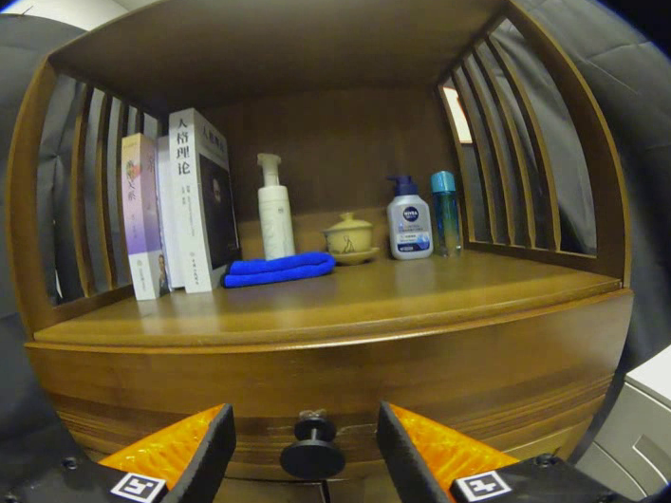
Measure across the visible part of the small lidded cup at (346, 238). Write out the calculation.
Physical size ≈ 6.7 cm
Endpoints: (327, 243), (373, 233)
Apparent size = sqrt((373 - 327)^2 + (243 - 233)^2) = 47 px
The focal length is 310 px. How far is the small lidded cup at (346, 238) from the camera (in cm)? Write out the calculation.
Distance from the camera = focal length * physical size / apparent size = 310 * 6.7 / 47 = 44.2 cm
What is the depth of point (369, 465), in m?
0.188
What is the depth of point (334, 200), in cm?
49.9
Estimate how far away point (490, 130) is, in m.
0.317
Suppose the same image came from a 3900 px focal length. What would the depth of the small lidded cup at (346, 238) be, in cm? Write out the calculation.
Distance from the camera = focal length * physical size / apparent size = 3900 * 6.7 / 47 = 556.0 cm
